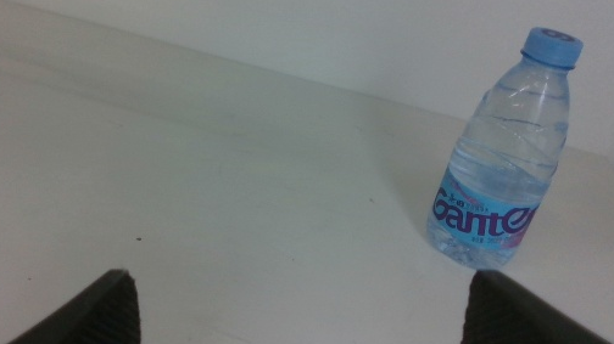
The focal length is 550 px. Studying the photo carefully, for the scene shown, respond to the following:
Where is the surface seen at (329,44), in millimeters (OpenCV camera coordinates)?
(25, -145, 624)

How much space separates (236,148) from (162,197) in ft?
0.327

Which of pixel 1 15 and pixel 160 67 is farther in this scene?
pixel 1 15

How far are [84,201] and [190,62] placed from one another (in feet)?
0.938

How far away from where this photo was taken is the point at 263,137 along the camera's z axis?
0.512m

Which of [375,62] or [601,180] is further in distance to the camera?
[375,62]

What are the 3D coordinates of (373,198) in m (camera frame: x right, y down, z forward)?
(0.055, 0.022, 0.460)

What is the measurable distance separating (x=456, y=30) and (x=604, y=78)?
15.4 centimetres

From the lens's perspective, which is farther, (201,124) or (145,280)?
(201,124)

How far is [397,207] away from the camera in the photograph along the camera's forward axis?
17.98 inches

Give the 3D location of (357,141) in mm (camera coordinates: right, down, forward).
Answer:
(49, -30, 541)

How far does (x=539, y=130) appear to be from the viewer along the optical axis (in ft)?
1.142

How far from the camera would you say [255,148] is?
492 millimetres

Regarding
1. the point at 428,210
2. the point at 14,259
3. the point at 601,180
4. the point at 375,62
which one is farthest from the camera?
the point at 375,62

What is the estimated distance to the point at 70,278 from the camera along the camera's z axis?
32.4cm

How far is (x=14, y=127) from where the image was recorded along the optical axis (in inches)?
17.59

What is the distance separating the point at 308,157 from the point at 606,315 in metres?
0.254

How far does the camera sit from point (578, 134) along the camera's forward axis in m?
0.611

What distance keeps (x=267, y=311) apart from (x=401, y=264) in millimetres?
111

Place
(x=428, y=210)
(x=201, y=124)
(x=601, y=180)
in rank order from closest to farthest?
1. (x=428, y=210)
2. (x=201, y=124)
3. (x=601, y=180)

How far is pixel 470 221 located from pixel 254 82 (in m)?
0.321

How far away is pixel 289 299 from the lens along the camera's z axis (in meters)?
0.345

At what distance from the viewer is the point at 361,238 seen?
1.350 feet
